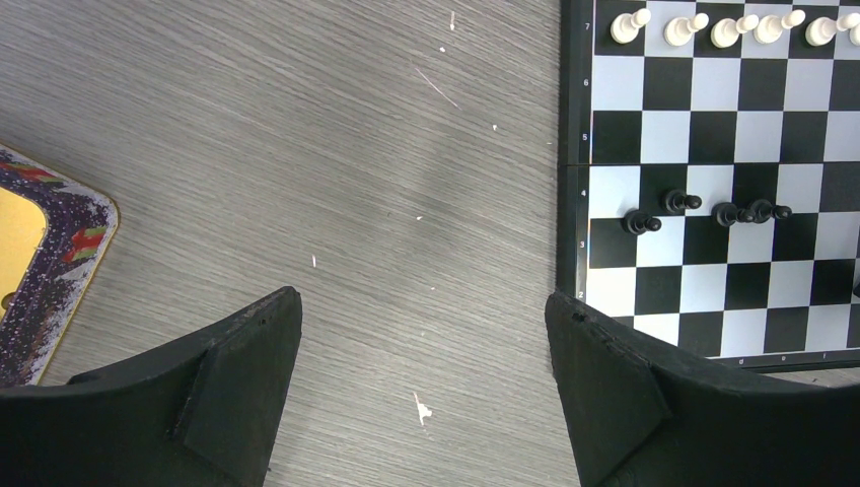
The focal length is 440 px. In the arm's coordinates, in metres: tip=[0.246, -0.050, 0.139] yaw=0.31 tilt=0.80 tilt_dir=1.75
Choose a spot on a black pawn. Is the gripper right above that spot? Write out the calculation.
Black pawn: at (640, 223)
Going straight down, the gripper lands at: (397, 258)
Gap right in the picture ≈ 0.147 m
Gap up in the picture ≈ 0.022 m
Picture right, in the arm's axes = (cos(yaw), sin(yaw)) = (cos(0.31), sin(0.31)) = (0.952, 0.305)
Picture up, in the arm's axes = (-sin(yaw), cos(yaw)) = (-0.305, 0.952)
Move = gap right × picture right + gap up × picture up = 0.147 × (0.952, 0.305) + 0.022 × (-0.305, 0.952) = (0.133, 0.066) m
Goal = tip + move = (0.246, -0.050) + (0.133, 0.066) = (0.379, 0.016) m
Length of the move = √(0.133² + 0.066²) = 0.148 m
Lined up (within 0.02 m)? 0.148 ≥ 0.02, so no
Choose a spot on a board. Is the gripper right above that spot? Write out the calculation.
Board: at (724, 124)
Going straight down, the gripper lands at: (397, 258)
Gap right in the picture ≈ 0.201 m
Gap up in the picture ≈ 0.084 m
Picture right, in the arm's axes = (cos(yaw), sin(yaw)) = (cos(0.31), sin(0.31)) = (0.952, 0.305)
Picture up, in the arm's axes = (-sin(yaw), cos(yaw)) = (-0.305, 0.952)
Move = gap right × picture right + gap up × picture up = 0.201 × (0.952, 0.305) + 0.084 × (-0.305, 0.952) = (0.166, 0.141) m
Goal = tip + move = (0.246, -0.050) + (0.166, 0.141) = (0.412, 0.091) m
Length of the move = √(0.166² + 0.141²) = 0.218 m
Lined up (within 0.02 m)? 0.218 ≥ 0.02, so no
